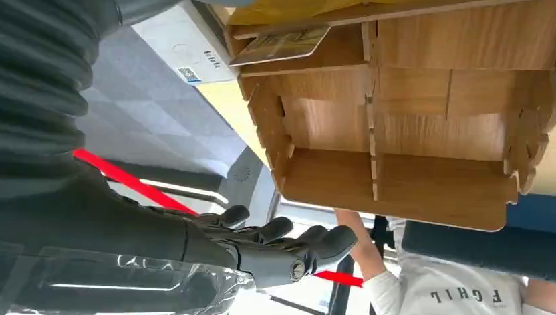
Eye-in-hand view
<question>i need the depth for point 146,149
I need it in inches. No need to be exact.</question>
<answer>about 130 inches</answer>
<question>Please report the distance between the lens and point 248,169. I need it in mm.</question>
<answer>about 1475 millimeters</answer>
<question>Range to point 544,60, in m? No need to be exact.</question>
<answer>about 0.16 meters</answer>
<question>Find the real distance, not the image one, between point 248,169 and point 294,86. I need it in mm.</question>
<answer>about 1232 millimeters</answer>
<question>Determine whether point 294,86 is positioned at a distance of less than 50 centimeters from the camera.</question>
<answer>yes</answer>
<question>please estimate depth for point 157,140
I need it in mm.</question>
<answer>about 2934 millimeters</answer>
